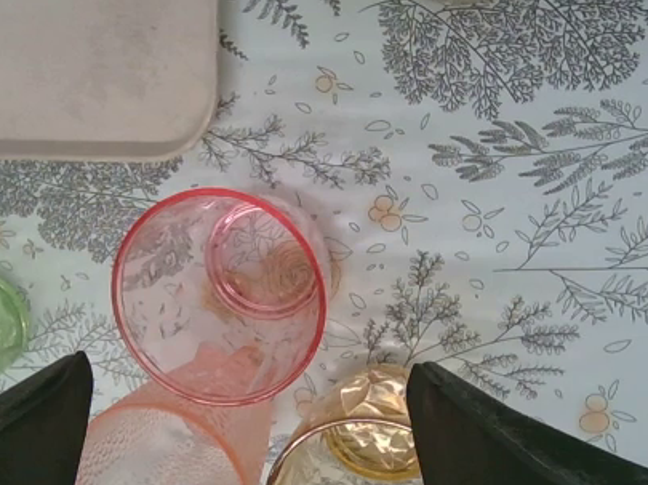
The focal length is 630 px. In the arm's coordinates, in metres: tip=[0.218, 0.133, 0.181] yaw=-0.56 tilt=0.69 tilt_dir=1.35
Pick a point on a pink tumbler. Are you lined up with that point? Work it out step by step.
Pink tumbler: at (218, 295)
Where the gripper would land if lowered vertically: (312, 297)
Error right in the picture: about -0.066 m
Error up in the picture: about -0.023 m
Picture right, in the arm's axes = (cos(yaw), sin(yaw)) = (cos(-0.56), sin(-0.56)) = (0.847, -0.531)
Picture up, in the arm's axes = (-sin(yaw), cos(yaw)) = (0.531, 0.847)
Move = error right * picture right + error up * picture up = -0.066 * (0.847, -0.531) + (-0.023) * (0.531, 0.847) = (-0.068, 0.016) m
Target = tip + move = (0.218, 0.133) + (-0.068, 0.016) = (0.150, 0.149) m
Distance to move = sqrt((-0.068)^2 + 0.016^2) = 0.070 m
Lined up (within 0.02 m)? 0.070 >= 0.02, so no
